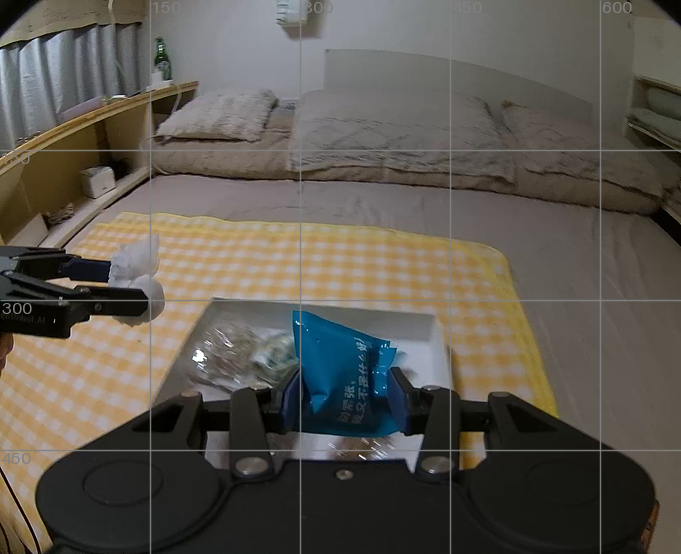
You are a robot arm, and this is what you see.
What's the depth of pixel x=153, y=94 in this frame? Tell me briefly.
The distance between the lens and pixel x=153, y=94 is 79 cm.
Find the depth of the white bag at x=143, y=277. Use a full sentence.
The camera is separated from the white bag at x=143, y=277 by 18 cm.
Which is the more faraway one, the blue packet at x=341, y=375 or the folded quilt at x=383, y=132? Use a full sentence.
Of the blue packet at x=341, y=375 and the folded quilt at x=383, y=132, the one sitting further away is the folded quilt.
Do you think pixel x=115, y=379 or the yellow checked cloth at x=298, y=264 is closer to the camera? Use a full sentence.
Measured from the camera, the closer of pixel x=115, y=379 and the yellow checked cloth at x=298, y=264 is pixel x=115, y=379.
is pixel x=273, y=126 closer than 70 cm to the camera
No
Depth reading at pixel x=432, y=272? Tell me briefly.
Pixel x=432, y=272 is at a depth of 56 cm.
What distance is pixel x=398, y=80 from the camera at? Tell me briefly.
Along the camera's viewing axis, pixel x=398, y=80 is 101 cm out.
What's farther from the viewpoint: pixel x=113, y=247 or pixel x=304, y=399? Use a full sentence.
Comparing pixel x=304, y=399 and pixel x=113, y=247, the more distant object is pixel x=113, y=247.
